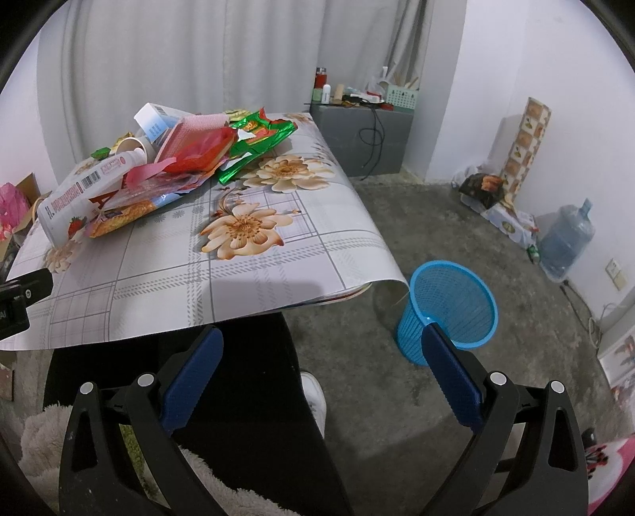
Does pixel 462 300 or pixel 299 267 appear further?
pixel 462 300

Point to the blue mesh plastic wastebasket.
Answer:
(452, 305)

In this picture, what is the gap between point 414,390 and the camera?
0.567 meters

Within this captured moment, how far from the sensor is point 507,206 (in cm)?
111.0

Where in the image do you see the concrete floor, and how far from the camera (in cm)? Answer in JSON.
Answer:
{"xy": [456, 222], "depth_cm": 111.1}

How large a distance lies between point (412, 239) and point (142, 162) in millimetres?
967

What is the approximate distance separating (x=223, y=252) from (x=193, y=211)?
84 mm

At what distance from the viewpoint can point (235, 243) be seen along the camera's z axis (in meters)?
0.210

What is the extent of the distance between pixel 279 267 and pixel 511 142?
176.1 centimetres

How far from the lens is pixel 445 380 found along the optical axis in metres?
0.079

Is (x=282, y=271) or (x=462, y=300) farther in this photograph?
(x=462, y=300)

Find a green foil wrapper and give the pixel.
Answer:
[255,141]

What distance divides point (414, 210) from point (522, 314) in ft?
2.369

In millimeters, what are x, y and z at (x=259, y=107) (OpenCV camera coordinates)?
(-307, -733, 968)

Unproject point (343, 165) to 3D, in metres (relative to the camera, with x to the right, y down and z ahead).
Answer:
(0.104, -0.504, 1.216)

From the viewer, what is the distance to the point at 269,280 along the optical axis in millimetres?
185

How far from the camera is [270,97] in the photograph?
3.117ft

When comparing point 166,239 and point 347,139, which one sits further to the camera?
point 347,139

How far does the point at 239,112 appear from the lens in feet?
1.592

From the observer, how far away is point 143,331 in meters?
0.140
